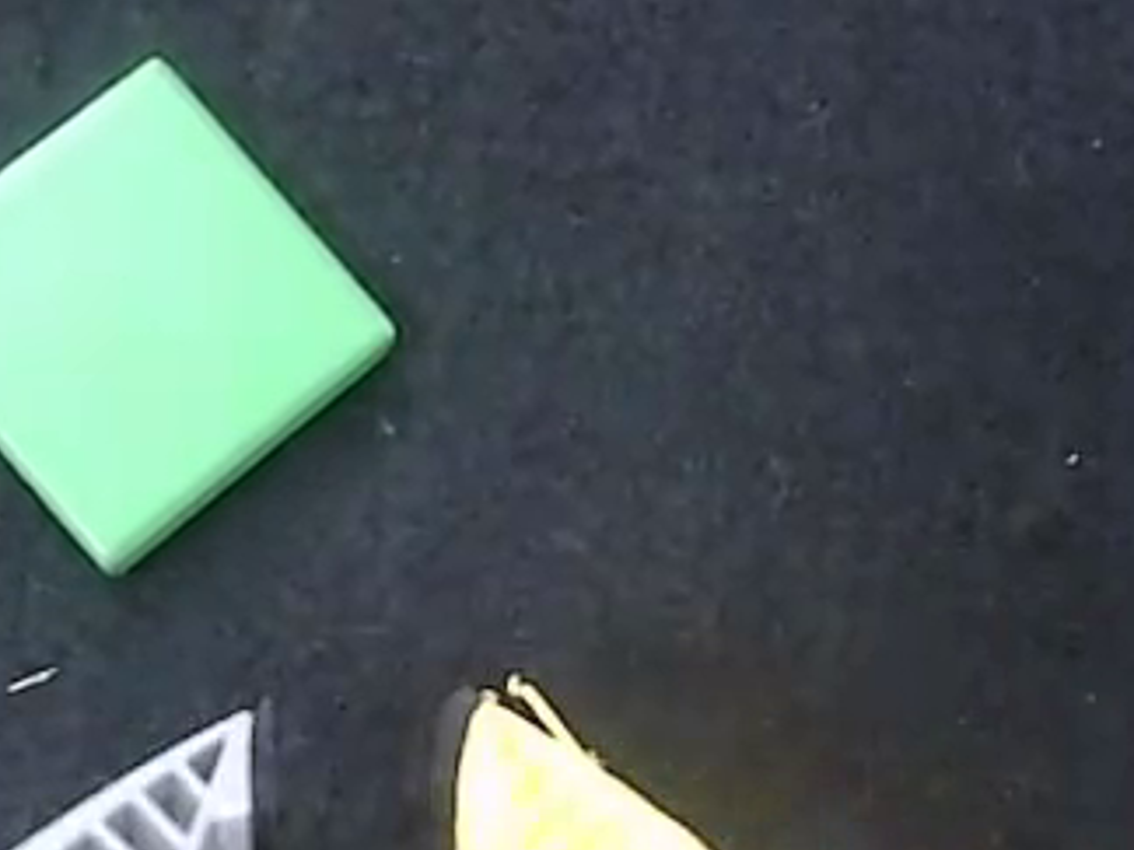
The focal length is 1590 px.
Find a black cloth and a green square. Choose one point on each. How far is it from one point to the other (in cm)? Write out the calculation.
Black cloth: pixel (1030, 120), depth ~ 15.9 cm
Green square: pixel (131, 309), depth ~ 14.0 cm
Gap across the image ~ 8.9 cm
Depth gap = 15.9 - 14.0 = 1.9 cm
Total distance = sqrt(gap across the image**2 + depth gap**2) = sqrt(8.9**2 + 1.9**2) = 9.1 cm
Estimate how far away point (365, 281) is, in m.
0.150
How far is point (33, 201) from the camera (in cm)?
14.1
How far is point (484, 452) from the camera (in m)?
0.149
